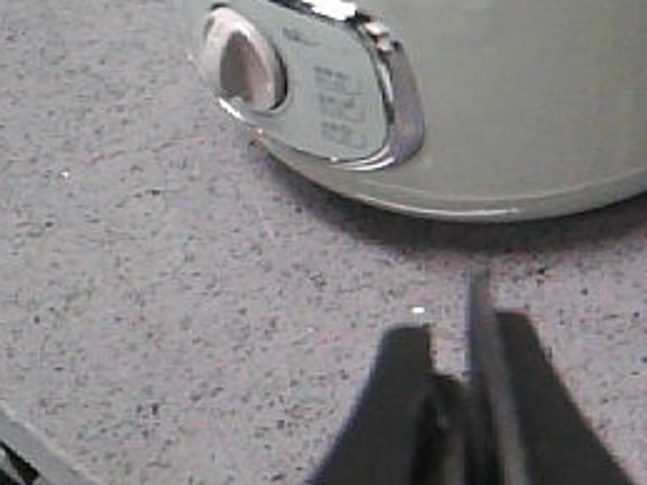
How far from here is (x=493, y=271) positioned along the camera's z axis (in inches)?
17.59

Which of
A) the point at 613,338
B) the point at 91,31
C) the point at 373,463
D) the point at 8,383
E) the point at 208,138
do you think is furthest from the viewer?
the point at 91,31

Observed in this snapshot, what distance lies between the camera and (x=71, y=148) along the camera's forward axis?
52.9 cm

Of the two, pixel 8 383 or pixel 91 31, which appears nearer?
pixel 8 383

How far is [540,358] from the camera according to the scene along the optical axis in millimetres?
102

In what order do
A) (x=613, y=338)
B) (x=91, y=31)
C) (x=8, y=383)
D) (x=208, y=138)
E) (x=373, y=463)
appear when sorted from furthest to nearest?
(x=91, y=31) → (x=208, y=138) → (x=8, y=383) → (x=613, y=338) → (x=373, y=463)

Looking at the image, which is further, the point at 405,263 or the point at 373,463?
the point at 405,263

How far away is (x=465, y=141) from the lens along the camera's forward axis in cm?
39.8

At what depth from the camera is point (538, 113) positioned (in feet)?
1.27

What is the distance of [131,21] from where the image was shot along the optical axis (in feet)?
1.91

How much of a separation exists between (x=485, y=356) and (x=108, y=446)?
0.34 m

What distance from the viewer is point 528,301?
43.5cm

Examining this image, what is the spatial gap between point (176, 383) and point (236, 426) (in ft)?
0.10

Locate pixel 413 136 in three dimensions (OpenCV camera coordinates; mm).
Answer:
(29, -34, 397)

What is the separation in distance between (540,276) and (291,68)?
0.12 meters

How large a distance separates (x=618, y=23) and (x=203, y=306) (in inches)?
7.30

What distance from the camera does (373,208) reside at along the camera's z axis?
477 millimetres

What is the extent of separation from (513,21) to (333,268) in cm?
13.6

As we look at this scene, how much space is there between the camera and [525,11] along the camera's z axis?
359 millimetres

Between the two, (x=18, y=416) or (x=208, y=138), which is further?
(x=208, y=138)

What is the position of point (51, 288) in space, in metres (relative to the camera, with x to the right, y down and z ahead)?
(-0.101, 0.016, 0.478)

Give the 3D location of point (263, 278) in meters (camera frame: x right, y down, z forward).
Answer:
(-0.022, 0.013, 0.463)
